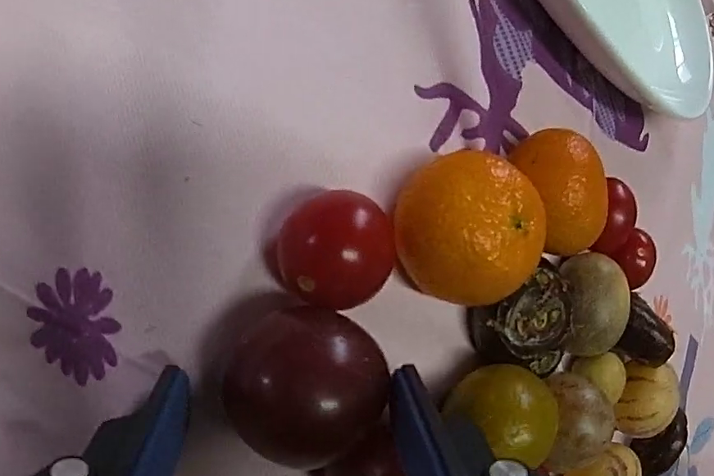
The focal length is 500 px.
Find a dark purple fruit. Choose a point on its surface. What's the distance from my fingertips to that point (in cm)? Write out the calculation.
Where the fingertips would meet: pixel (288, 379), depth ≈ 13.1 cm
Dark purple fruit: pixel (305, 386), depth ≈ 10.9 cm
Ahead = object depth − fingertip depth = 10.9 − 13.1 = -2.2 cm
Right of the fingertips ≈ 0.4 cm
Down from the fingertips ≈ -0.4 cm
Distance = √(ahead² + right² + down²) = √((-2.2)² + 0.4² + (-0.4)²) = 2.3 cm
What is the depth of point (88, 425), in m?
0.11
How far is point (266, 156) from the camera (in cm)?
13.8
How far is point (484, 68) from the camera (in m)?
0.18
